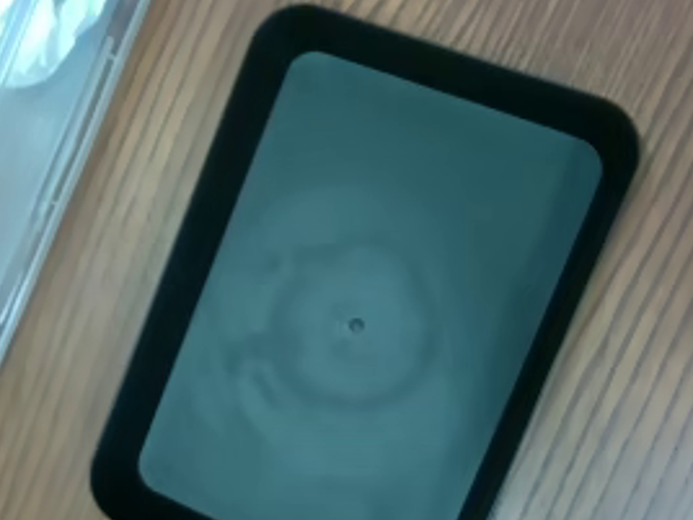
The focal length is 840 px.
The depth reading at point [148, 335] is 443 mm.
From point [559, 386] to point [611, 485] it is 53 mm.
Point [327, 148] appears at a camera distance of 439 mm.
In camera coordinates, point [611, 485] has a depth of 410 mm.
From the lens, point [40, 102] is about 433 mm away.
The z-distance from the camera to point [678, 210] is 415 mm.
